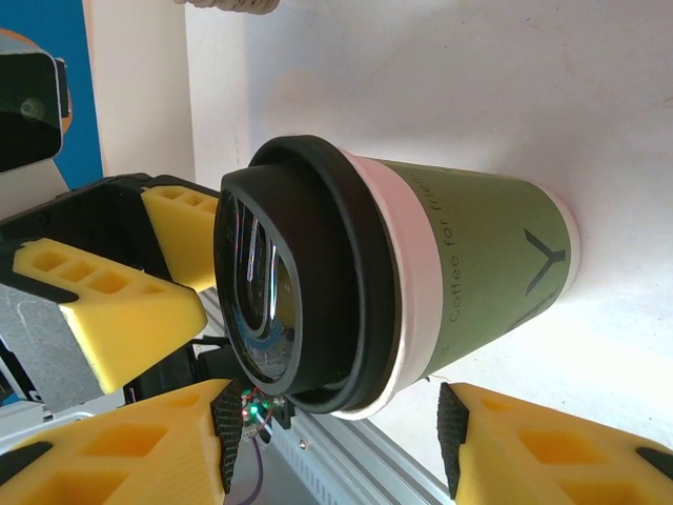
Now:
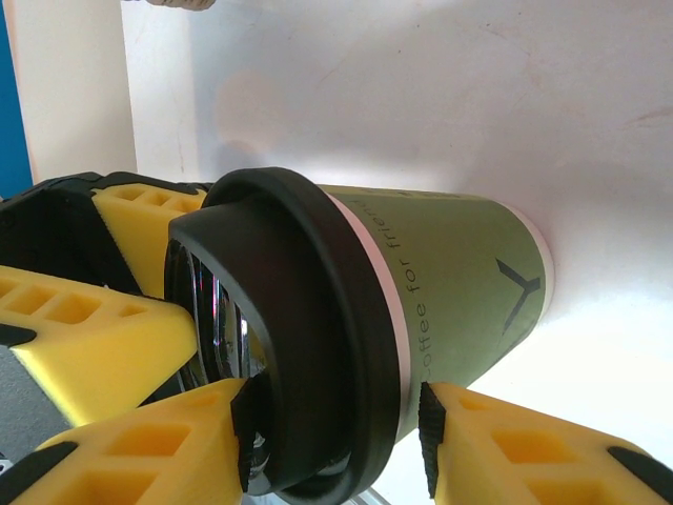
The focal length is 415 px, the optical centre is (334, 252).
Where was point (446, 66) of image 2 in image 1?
[488, 59]
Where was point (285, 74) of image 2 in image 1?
[338, 70]
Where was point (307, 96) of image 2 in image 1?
[358, 90]
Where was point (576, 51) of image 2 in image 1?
[608, 41]
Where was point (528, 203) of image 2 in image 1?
[561, 181]
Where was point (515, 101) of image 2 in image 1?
[551, 89]
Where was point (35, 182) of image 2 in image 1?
[103, 174]
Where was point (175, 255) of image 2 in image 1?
moved
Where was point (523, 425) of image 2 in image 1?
on the gripper
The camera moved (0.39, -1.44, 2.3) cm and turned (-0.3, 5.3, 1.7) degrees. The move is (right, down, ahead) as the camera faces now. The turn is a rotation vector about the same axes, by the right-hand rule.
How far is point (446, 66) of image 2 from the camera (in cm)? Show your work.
Same point in image 1: (488, 59)
Lens distortion: small
Without the rotation = (488, 59) rotated by (0.3, -5.3, -1.7) degrees = (440, 58)
Shift in y = 58 - 66 = -8 px, too small to triangulate
Depth ≈ 17.7 cm
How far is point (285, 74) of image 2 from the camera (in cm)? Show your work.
Same point in image 1: (338, 70)
Lens distortion: small
Without the rotation = (338, 70) rotated by (0.3, -5.3, -1.7) degrees = (294, 67)
Shift in x = 294 - 285 = 9 px, too small to triangulate
Depth ≈ 27.3 cm
